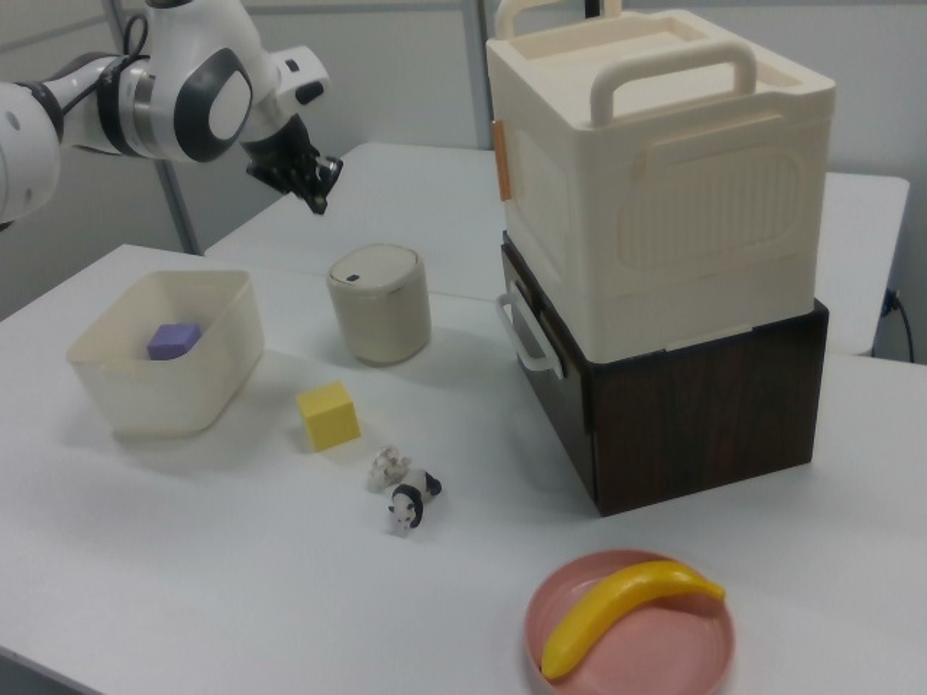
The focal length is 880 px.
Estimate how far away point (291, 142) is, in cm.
100.2
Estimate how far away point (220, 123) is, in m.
0.852
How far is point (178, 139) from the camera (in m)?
0.834
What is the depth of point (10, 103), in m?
0.644
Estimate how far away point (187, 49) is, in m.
0.829
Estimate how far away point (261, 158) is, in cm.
100.8
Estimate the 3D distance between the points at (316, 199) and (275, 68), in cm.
20.5
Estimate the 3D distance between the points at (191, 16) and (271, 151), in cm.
19.6
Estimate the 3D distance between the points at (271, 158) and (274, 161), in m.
0.006
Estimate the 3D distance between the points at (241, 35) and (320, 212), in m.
0.300
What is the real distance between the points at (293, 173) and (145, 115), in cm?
24.1
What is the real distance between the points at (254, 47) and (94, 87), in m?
0.160
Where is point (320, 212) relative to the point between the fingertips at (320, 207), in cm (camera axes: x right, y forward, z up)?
0.2, -1.1, -0.7
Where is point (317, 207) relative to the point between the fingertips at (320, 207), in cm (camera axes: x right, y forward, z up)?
-0.1, -1.9, -0.3
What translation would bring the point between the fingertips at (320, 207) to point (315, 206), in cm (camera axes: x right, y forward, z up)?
-0.4, -2.1, -0.2
